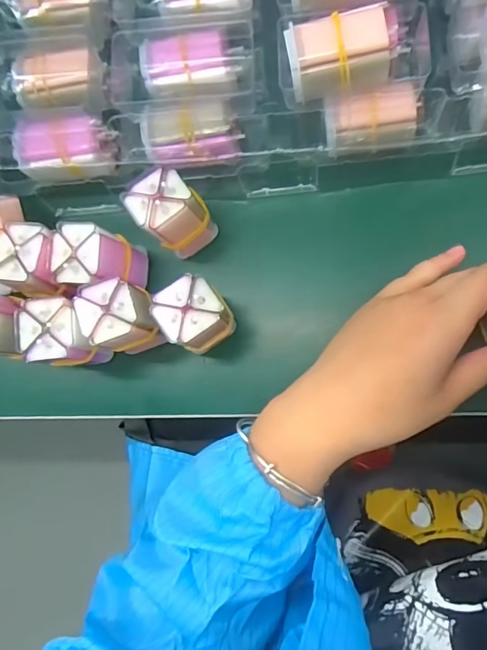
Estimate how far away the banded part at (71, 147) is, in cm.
29.7
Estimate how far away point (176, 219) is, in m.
0.262
